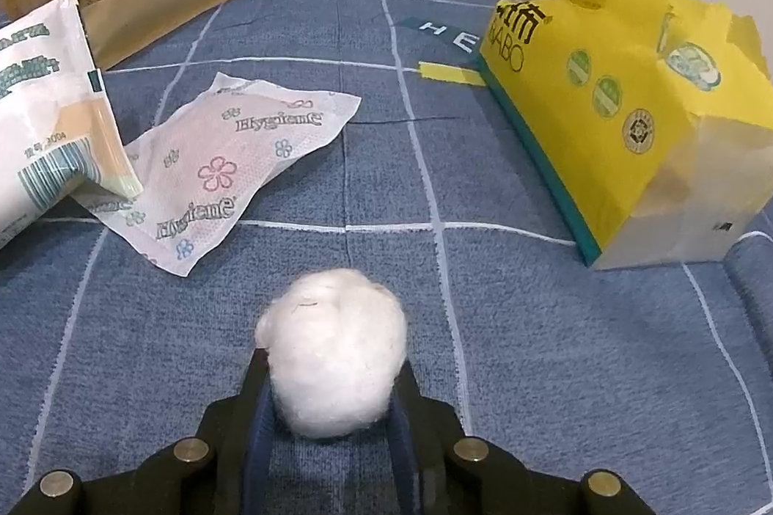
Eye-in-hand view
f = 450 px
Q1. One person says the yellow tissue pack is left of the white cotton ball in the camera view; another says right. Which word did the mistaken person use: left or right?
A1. left

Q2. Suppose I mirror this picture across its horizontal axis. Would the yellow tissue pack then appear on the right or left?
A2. right

